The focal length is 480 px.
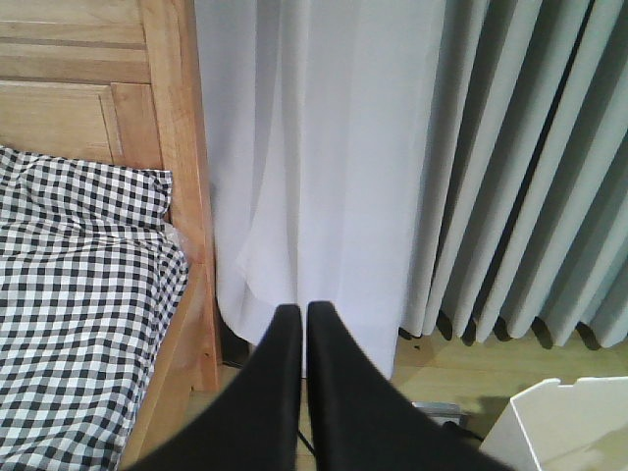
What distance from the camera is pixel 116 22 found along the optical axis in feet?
2.336

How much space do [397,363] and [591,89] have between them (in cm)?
77.9

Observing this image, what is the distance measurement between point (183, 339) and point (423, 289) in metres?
0.637

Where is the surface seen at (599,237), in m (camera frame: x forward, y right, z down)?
(1.137, 0.686, 0.055)

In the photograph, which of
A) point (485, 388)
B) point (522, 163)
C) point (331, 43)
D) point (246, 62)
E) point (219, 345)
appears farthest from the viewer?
point (485, 388)

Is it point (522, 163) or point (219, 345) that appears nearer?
point (522, 163)

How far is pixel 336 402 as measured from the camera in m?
0.075

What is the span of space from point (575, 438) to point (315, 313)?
0.869m

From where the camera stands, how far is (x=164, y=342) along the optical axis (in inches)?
29.69

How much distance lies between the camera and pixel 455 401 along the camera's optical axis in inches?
46.72

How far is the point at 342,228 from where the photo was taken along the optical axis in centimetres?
98.3

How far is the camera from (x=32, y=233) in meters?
0.728

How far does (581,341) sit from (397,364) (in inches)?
21.13

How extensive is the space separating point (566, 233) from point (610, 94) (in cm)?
32.8

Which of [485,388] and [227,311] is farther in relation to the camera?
[485,388]

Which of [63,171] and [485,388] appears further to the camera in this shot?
[485,388]

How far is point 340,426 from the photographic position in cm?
6.8

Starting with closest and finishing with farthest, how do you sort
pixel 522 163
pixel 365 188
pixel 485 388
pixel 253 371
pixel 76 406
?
pixel 253 371, pixel 76 406, pixel 365 188, pixel 522 163, pixel 485 388

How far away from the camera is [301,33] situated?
0.764 metres

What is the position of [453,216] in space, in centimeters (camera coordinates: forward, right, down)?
(108.6, 33.6, 0.5)

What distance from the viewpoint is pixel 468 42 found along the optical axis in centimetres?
87.5

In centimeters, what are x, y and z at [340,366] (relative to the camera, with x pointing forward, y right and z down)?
(8.7, 0.7, 2.7)

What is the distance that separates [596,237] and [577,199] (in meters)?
0.142
